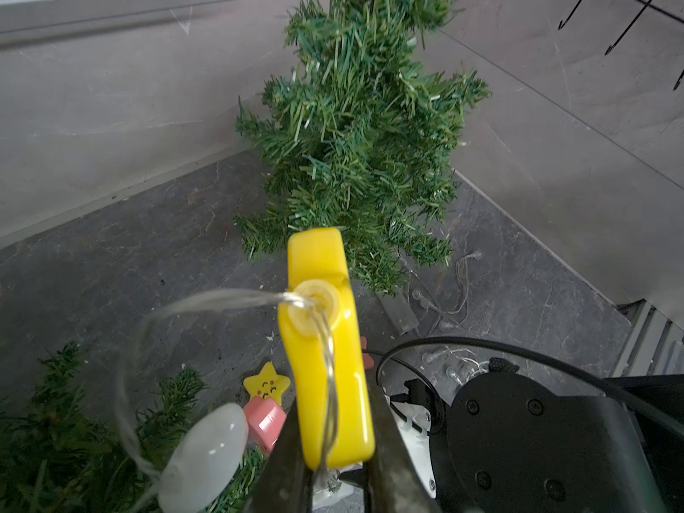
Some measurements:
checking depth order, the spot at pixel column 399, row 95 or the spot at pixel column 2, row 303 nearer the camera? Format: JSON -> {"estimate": "spot at pixel column 399, row 95"}
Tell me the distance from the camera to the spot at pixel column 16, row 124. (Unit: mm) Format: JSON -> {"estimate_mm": 357}
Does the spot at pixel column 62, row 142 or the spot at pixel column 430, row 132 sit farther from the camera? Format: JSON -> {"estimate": "spot at pixel column 62, row 142"}
